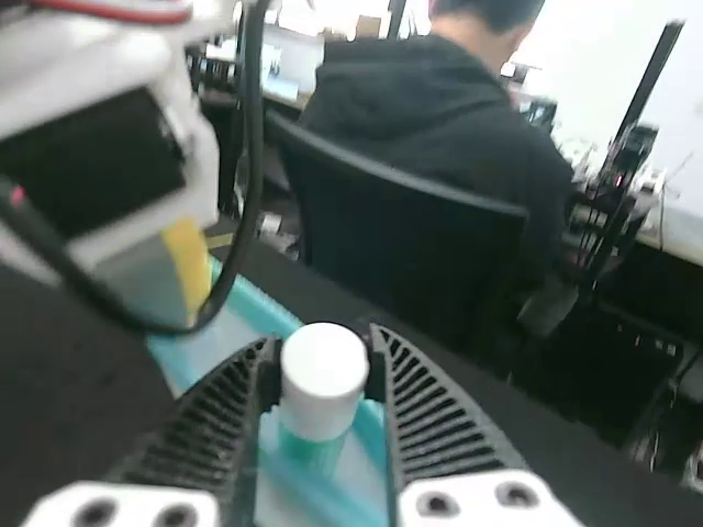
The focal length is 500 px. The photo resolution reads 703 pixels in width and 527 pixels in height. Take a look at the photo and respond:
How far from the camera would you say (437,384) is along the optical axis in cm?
10.3

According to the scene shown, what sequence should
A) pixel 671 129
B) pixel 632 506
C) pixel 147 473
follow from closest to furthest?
pixel 147 473, pixel 632 506, pixel 671 129

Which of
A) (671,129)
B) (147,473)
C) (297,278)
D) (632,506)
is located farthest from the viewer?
(671,129)

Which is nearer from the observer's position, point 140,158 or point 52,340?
point 140,158

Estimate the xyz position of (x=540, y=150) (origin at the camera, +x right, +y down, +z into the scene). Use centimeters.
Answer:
(23.2, -12.9, 59.2)

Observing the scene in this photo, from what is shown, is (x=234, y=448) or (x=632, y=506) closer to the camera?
(x=234, y=448)

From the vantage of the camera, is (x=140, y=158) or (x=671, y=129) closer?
(x=140, y=158)

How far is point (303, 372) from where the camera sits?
11.7cm

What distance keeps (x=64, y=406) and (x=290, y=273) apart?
0.257 meters

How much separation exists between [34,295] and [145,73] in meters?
0.387

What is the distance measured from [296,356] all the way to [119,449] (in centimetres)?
25.0

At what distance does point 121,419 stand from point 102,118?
278 mm

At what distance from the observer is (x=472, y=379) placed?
43.8 centimetres

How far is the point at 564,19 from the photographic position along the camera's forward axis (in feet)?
6.292

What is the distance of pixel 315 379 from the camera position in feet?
0.383

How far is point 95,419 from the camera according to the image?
0.327 meters

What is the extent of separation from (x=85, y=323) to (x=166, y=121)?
1.130 feet

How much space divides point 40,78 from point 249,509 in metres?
0.095

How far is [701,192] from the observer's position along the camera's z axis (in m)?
1.685

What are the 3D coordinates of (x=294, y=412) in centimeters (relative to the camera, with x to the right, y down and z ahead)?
(-1.2, 3.8, 12.3)

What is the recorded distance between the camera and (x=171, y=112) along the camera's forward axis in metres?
0.117

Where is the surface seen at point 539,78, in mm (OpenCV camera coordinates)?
(788, -732, 2022)

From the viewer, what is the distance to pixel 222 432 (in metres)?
0.091
